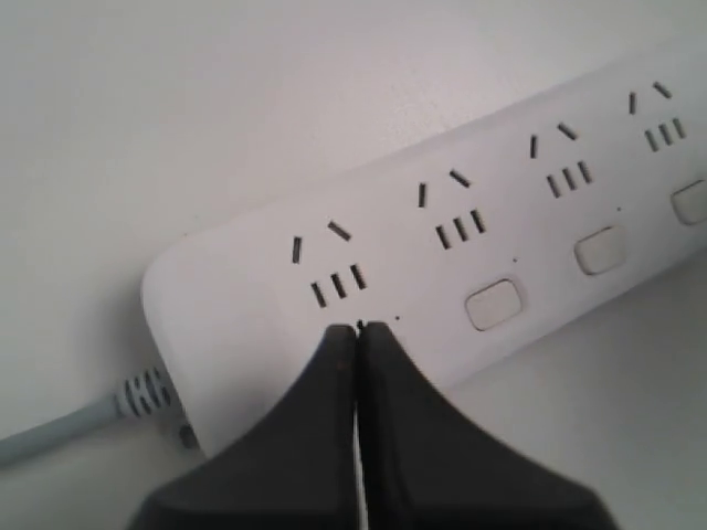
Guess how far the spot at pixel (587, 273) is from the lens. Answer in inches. 6.9
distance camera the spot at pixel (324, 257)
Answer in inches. 6.1
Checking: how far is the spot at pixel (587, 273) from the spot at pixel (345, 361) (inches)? 4.3
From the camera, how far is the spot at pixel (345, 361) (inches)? 3.8
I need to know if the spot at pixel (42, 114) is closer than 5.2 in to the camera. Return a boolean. false
